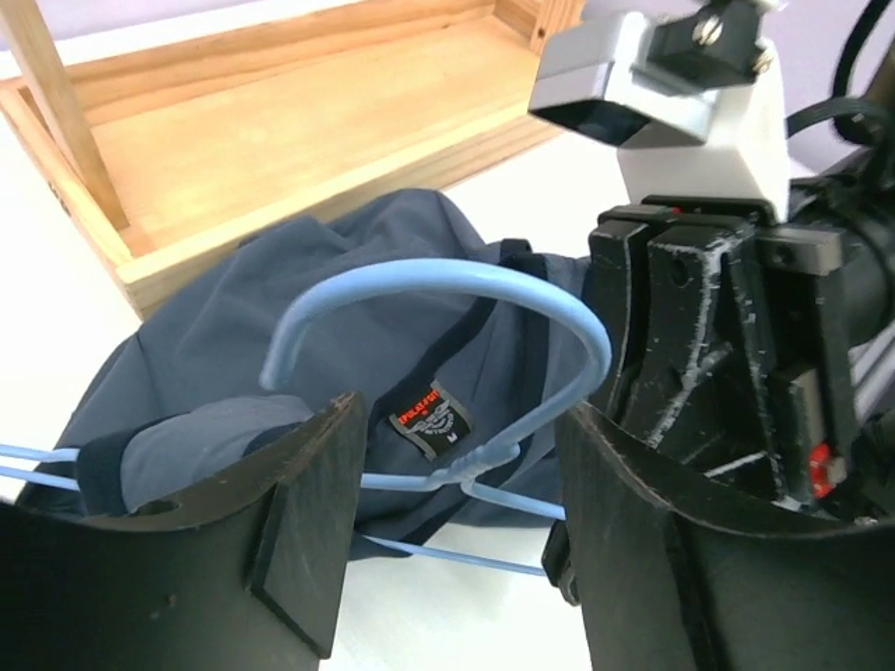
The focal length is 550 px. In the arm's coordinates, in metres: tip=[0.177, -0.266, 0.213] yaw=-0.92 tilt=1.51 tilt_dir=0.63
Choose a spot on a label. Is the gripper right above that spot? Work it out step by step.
Label: at (434, 422)
Spot straight below the gripper: (402, 578)
Offset right in the picture ~ 0.013 m
Offset up in the picture ~ 0.083 m
Picture right, in the arm's axes = (cos(yaw), sin(yaw)) = (cos(-0.92), sin(-0.92)) = (0.606, -0.796)
Picture up, in the arm's axes = (-sin(yaw), cos(yaw)) = (0.796, 0.606)
Move = offset right * picture right + offset up * picture up = 0.013 * (0.606, -0.796) + 0.083 * (0.796, 0.606) = (0.074, 0.040) m
New position = tip + move = (0.177, -0.266) + (0.074, 0.040) = (0.251, -0.226) m
Length of the move = sqrt(0.074**2 + 0.040**2) = 0.084 m
Lined up (within 0.02 m)? 0.084 >= 0.02, so no
